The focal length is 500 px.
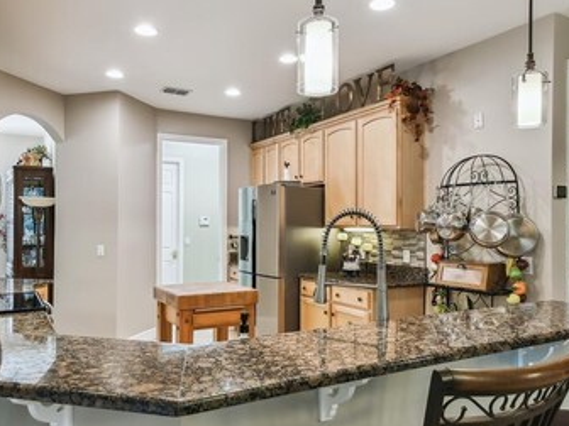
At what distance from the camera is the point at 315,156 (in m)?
5.13

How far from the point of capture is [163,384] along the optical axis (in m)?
1.06

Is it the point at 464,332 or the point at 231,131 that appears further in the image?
the point at 231,131

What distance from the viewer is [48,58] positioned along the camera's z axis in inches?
162

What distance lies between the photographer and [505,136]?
362 centimetres

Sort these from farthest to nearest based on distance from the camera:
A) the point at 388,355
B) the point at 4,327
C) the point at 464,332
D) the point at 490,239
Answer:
1. the point at 490,239
2. the point at 4,327
3. the point at 464,332
4. the point at 388,355

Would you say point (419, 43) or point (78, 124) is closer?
point (419, 43)

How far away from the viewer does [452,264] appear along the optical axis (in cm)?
372

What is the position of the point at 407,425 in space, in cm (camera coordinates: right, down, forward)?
(39, 68, 160)

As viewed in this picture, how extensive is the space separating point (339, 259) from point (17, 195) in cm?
391

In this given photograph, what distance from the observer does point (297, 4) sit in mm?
3160

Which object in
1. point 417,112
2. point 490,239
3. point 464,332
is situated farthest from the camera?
point 417,112

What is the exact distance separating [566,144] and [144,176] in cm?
403

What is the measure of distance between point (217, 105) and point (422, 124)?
2.50 meters

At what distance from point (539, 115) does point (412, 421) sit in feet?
4.83

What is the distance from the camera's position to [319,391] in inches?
53.5

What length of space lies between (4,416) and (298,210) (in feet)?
12.1

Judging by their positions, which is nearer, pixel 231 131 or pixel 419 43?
pixel 419 43

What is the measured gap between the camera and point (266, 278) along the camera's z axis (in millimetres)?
4910

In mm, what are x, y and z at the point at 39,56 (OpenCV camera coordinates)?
(-2005, -1278, 4065)

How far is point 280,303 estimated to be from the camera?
4.72 meters

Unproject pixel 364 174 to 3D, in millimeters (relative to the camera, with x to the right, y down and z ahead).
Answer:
(701, -332, 4471)

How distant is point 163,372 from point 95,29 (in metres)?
3.10
